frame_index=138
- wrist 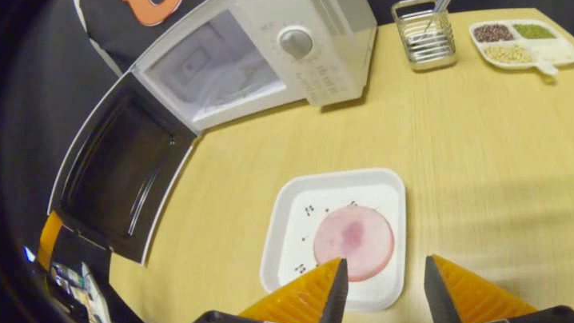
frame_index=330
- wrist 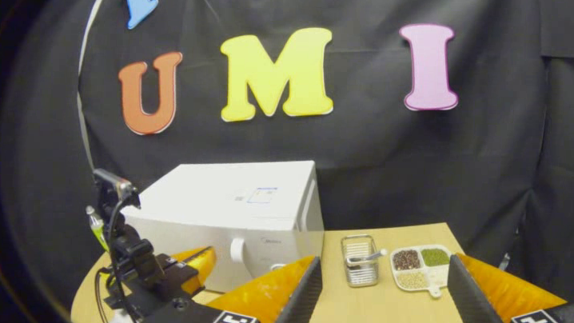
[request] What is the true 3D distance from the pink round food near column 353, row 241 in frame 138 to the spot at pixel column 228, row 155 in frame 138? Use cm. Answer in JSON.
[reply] {"estimate_cm": 30.6}
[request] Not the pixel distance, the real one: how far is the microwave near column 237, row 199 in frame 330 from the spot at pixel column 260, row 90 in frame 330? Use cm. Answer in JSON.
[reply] {"estimate_cm": 42.7}
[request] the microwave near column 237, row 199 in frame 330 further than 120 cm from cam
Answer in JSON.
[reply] {"estimate": false}
